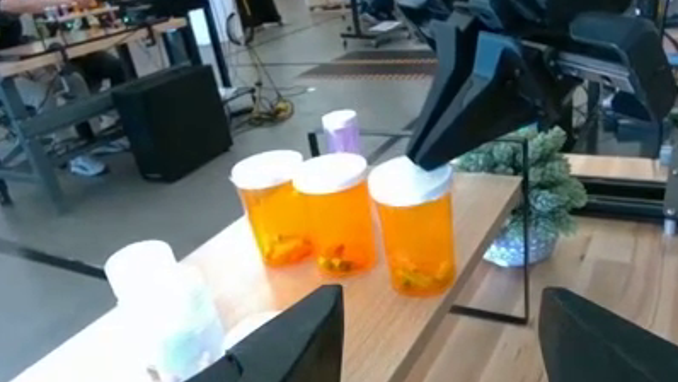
is the spot at pixel 150,376 behind the spot at pixel 239,104 depth-wise -> no
the camera and the spot at pixel 549,74 less than 0.6m apart? -> yes
How much further from the camera does the spot at pixel 14,181 appear to be than the spot at pixel 145,278, in meters? Number only. -> 3.607
Need depth of the spot at pixel 172,364 from the camera. Use meters. Number only. -> 0.246
